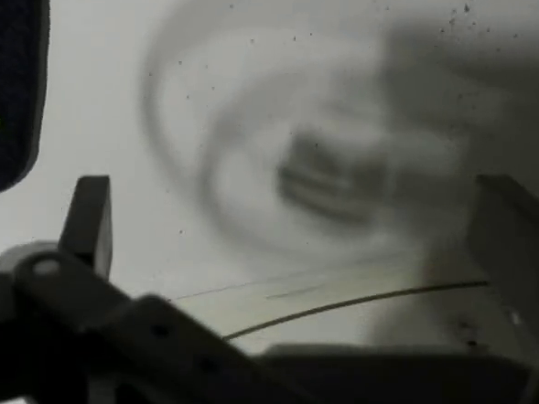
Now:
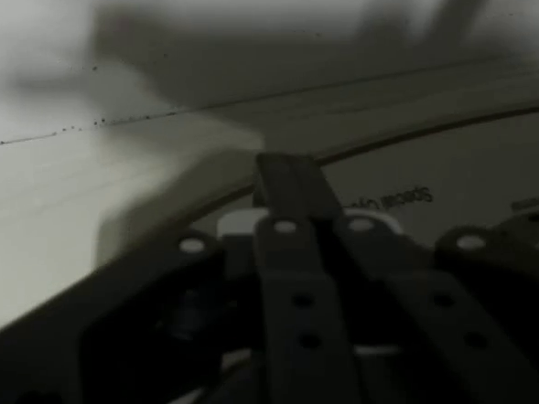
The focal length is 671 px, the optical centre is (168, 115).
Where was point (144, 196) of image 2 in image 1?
hidden
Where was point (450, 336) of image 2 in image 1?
on the gripper
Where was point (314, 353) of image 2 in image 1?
on the gripper
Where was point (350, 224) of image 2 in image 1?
on the gripper
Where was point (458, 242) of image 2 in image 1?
on the gripper
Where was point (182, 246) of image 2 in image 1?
on the gripper
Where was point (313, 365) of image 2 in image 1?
on the gripper
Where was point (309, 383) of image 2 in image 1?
on the gripper
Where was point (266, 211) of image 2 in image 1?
on the gripper
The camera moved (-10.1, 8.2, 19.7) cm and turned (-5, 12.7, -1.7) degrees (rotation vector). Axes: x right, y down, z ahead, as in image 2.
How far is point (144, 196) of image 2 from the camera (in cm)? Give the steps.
Same point in image 1: hidden, so can't triangulate
Depth by eye ≈ 22.7 cm
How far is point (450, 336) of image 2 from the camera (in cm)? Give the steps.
Same point in image 1: it moves with the camera, so can't triangulate
Depth by eye ≈ 9.0 cm
